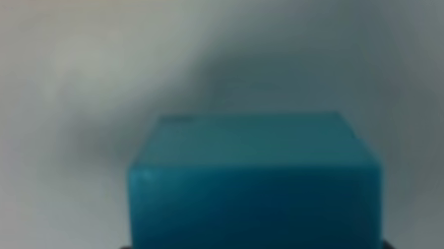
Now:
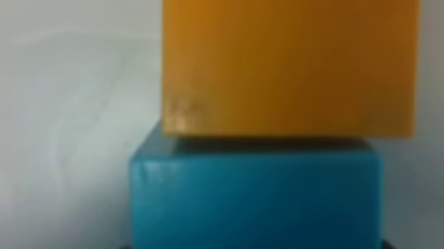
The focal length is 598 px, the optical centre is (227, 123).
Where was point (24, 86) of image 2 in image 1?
out of view
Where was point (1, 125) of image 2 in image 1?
out of view
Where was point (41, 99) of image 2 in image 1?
out of view
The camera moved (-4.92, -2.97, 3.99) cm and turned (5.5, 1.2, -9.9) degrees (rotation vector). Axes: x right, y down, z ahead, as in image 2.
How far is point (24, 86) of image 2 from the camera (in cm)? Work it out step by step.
Same point in image 1: out of view, so can't triangulate
Estimated depth ≈ 12.5 cm
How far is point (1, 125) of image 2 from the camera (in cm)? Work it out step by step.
Same point in image 1: out of view, so can't triangulate
Estimated depth ≈ 12.6 cm
